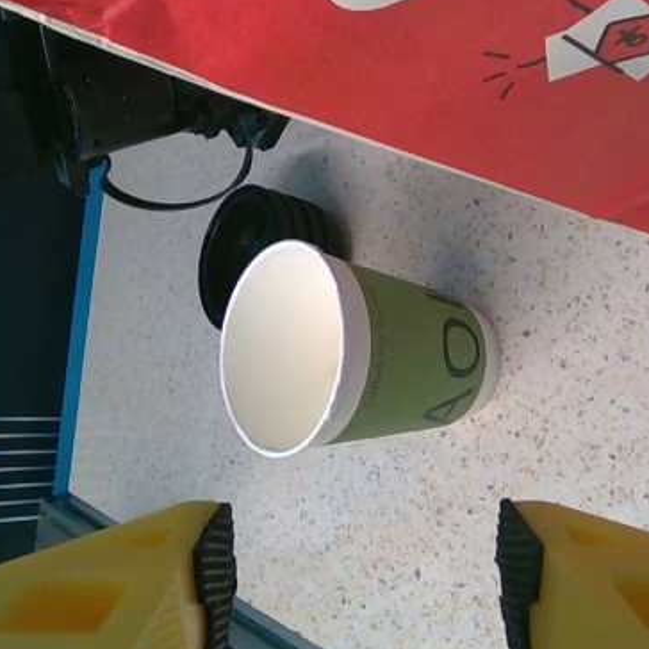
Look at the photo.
Moving the red paper bag located at (229, 0) so it sits at the olive-green paper cup: farther from the camera, or closer to the camera?
Farther
Would the gripper be moving away from the red paper bag located at (229, 0) if it shifted to the right?
Yep
Toward the red paper bag located at (229, 0) in the image: is the olive-green paper cup moved up or down?
Up
Someone wants to drag the olive-green paper cup to the red paper bag located at (229, 0). Do they drag it right or left in the picture?
Left
